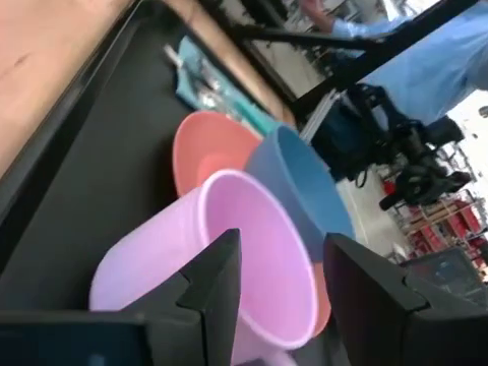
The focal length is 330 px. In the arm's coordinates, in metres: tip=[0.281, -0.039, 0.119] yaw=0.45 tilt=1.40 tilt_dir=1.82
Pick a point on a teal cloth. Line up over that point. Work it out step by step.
Teal cloth: pixel (260, 120)
Where the gripper would land: (92, 353)
Offset right in the picture: about 0.095 m
Offset up in the picture: about 0.380 m
Picture right, in the arm's axes = (cos(yaw), sin(yaw)) = (cos(0.45), sin(0.45)) = (0.900, 0.435)
Picture up, in the arm's axes = (-sin(yaw), cos(yaw)) = (-0.435, 0.900)
Move = offset right * picture right + offset up * picture up = 0.095 * (0.900, 0.435) + 0.380 * (-0.435, 0.900) = (-0.080, 0.383) m
New position = tip + move = (0.281, -0.039) + (-0.080, 0.383) = (0.201, 0.344) m
Distance to move = sqrt((-0.080)^2 + 0.383^2) = 0.391 m
Already lined up (within 0.02 m)? 0.391 >= 0.02, so no
